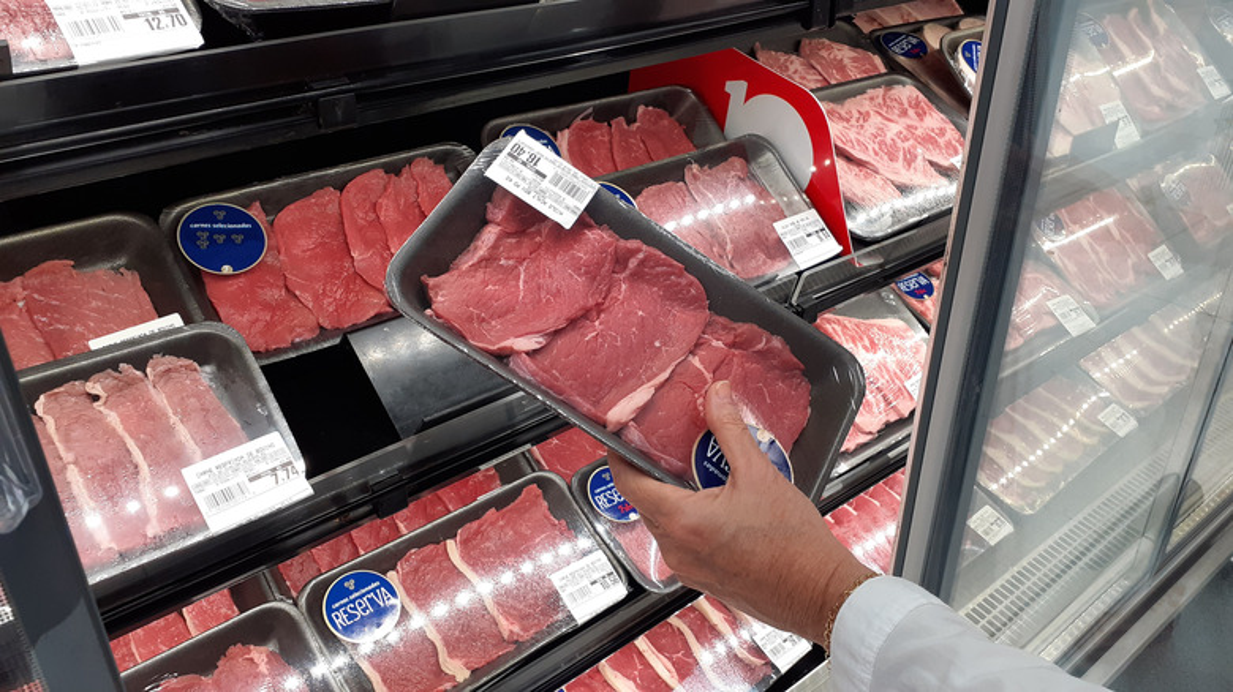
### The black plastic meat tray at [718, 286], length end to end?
28.0 cm end to end.

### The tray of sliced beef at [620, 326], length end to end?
27.9 cm or so.

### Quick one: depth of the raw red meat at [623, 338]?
Close to 69.0 cm.

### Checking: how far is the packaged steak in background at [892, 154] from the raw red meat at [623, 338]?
Roughly 45.4 cm in a straight line.

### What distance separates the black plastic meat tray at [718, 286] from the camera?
That's 70.6 cm.

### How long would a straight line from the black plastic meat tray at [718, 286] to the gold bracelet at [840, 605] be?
I get 21.4 cm.

